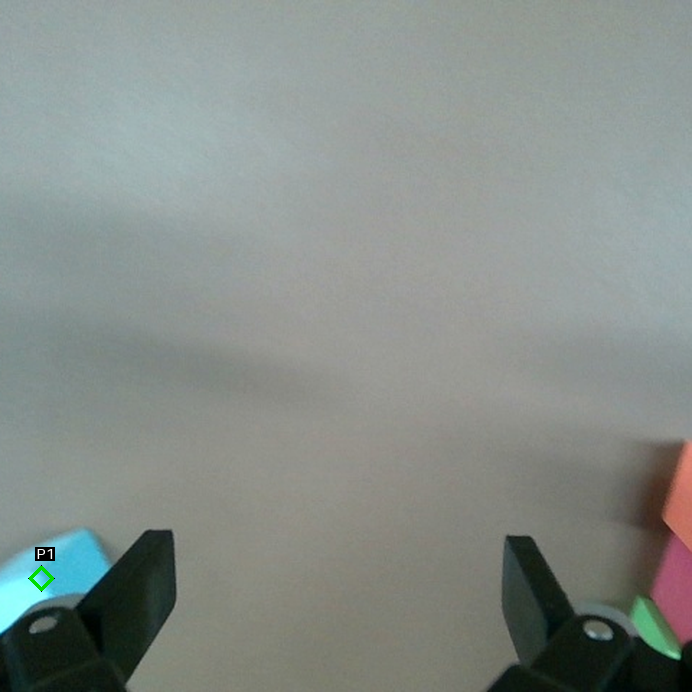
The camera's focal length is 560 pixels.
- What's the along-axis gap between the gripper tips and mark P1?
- 19.6 cm.
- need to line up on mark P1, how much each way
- Left 21.3 cm, down 10.7 cm.
